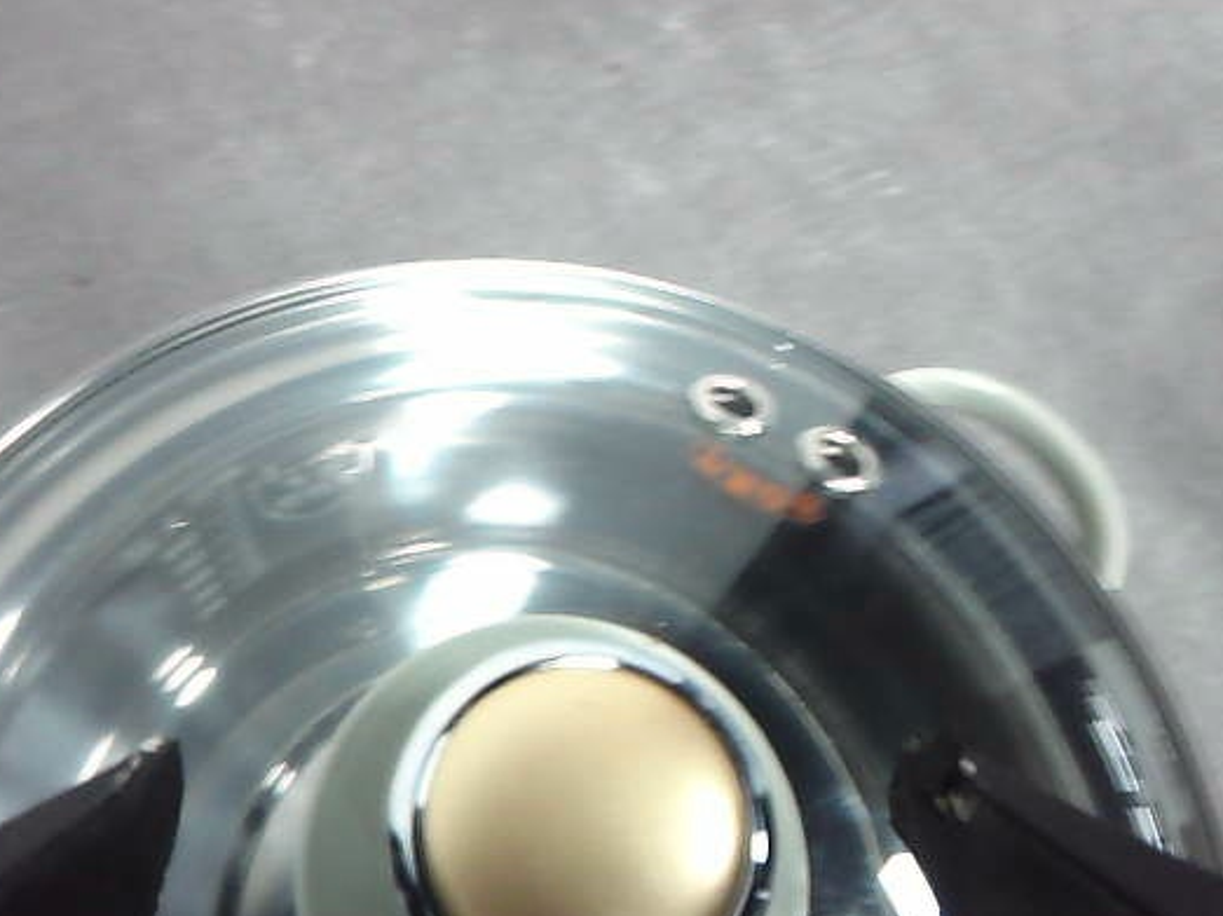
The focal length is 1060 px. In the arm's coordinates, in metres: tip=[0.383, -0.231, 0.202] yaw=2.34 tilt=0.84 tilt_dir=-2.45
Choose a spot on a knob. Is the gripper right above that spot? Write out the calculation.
Knob: pixel (582, 872)
Spot straight below the gripper: (544, 771)
Error right in the picture ≈ 0.004 m
Error up in the picture ≈ -0.013 m
Picture right, in the arm's axes = (cos(yaw), sin(yaw)) = (cos(2.34), sin(2.34)) = (-0.696, 0.718)
Picture up, in the arm's axes = (-sin(yaw), cos(yaw)) = (-0.718, -0.696)
Move = error right × picture right + error up × picture up = 0.004 × (-0.696, 0.718) + (-0.013) × (-0.718, -0.696) = (0.007, 0.012) m
New position = tip + move = (0.383, -0.231) + (0.007, 0.012) = (0.390, -0.219) m
Distance to move = √(0.007² + 0.012²) = 0.014 m
Lined up (within 0.02 m)? 0.014 < 0.02, so yes
